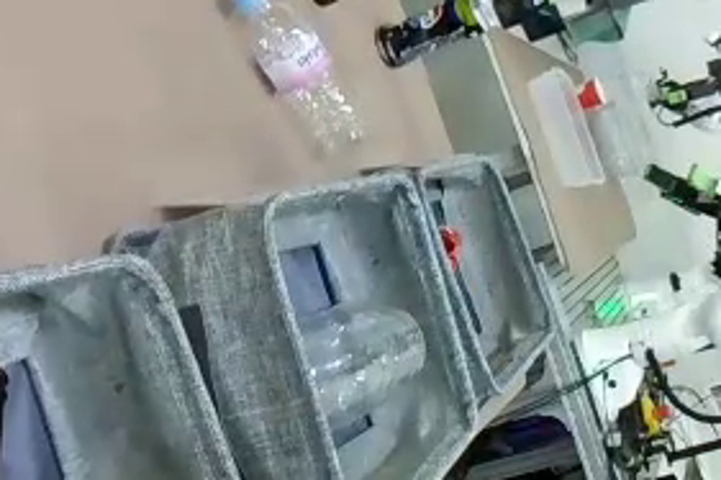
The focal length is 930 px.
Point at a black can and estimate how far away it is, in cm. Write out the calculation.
Position in the image: (463, 16)
Edges: (381, 50), (487, 5)
Size in the image = √((487 − 381)² + (50 − 5)²) = 115 px
Actual size ≈ 13.6 cm
Distance = focal length × actual size / size in the image = 930 × 13.6 / 115 = 110.0 cm
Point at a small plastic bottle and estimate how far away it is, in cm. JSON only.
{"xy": [291, 55], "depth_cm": 76.1}
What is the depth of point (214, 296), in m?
0.52
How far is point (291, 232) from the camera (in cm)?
70.3
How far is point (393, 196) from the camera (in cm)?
74.5
